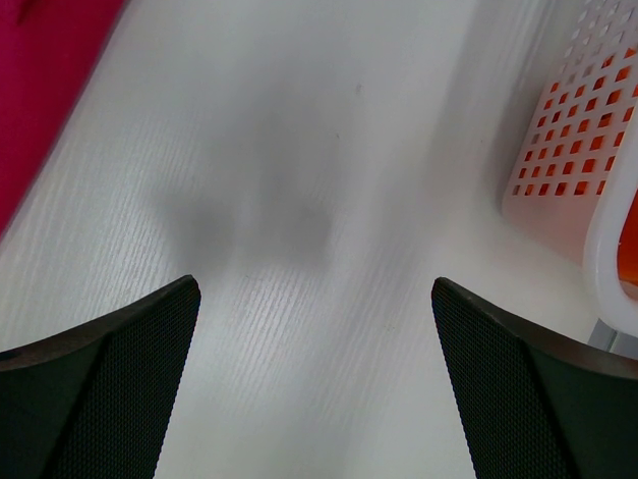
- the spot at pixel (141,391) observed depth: 103 millimeters.
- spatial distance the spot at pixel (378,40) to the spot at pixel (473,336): 173 millimeters.
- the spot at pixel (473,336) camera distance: 111 millimeters.
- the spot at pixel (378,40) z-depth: 216 millimeters.
